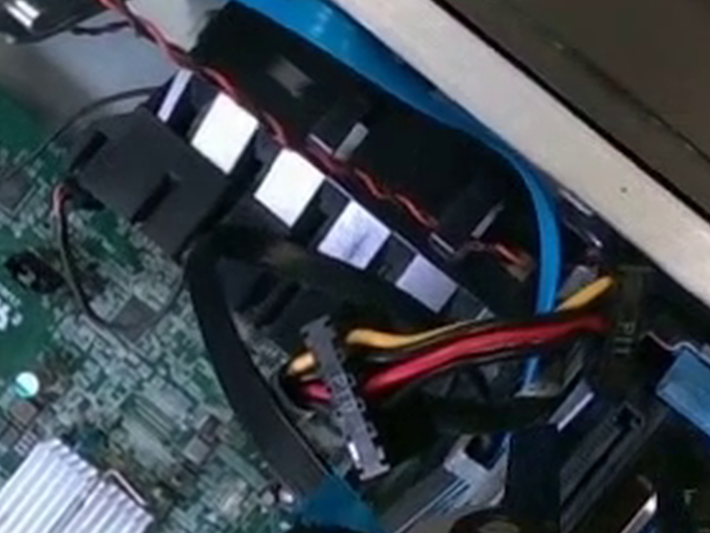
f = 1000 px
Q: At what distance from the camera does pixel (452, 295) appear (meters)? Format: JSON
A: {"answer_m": 0.241}
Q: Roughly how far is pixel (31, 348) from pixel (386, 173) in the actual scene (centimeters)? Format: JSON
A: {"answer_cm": 17.3}
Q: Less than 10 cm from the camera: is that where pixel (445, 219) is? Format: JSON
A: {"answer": false}
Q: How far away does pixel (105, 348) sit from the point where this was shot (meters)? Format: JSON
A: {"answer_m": 0.352}
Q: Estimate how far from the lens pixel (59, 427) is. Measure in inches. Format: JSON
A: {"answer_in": 14.1}
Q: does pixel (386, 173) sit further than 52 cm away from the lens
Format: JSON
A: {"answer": false}
